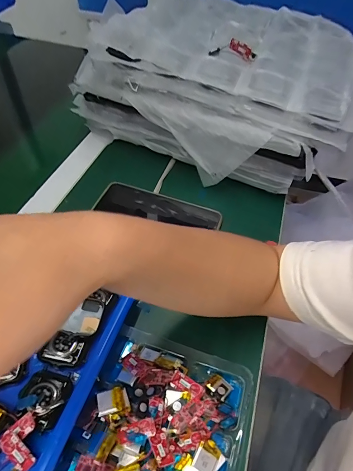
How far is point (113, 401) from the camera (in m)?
0.263
